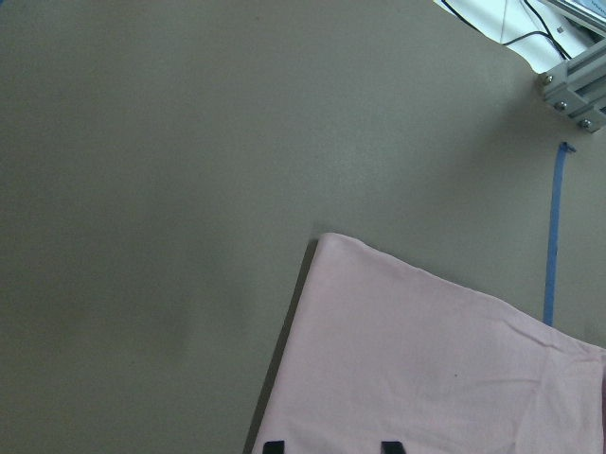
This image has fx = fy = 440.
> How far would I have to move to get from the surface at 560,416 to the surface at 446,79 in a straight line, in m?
0.262 m
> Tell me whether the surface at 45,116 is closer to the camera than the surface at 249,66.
yes
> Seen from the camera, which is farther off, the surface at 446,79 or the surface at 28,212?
the surface at 446,79
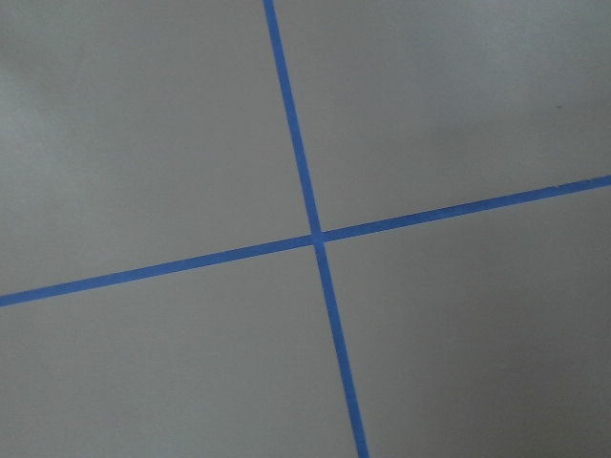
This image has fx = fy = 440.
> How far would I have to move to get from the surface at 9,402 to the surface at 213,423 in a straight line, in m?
0.196 m
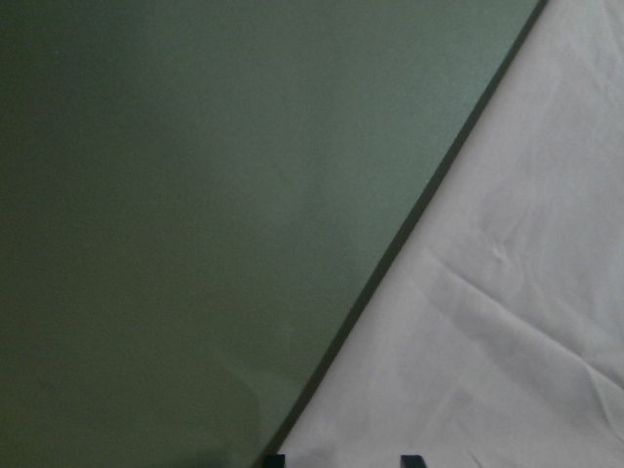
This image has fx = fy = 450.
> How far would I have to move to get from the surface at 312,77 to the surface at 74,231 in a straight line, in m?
0.103 m
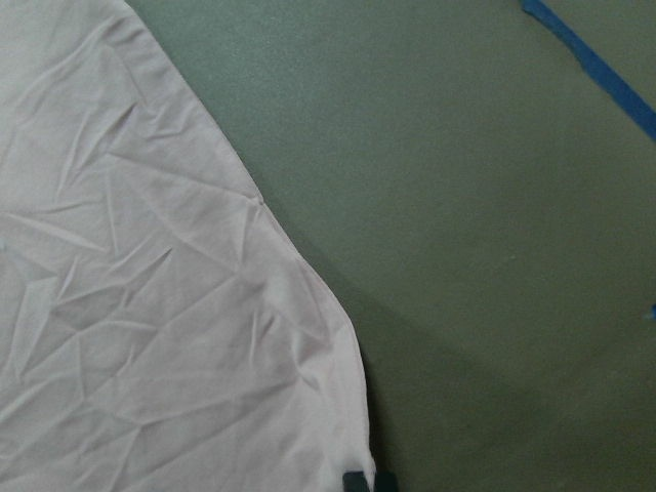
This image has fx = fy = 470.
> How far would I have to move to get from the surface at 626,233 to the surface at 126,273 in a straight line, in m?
0.223 m
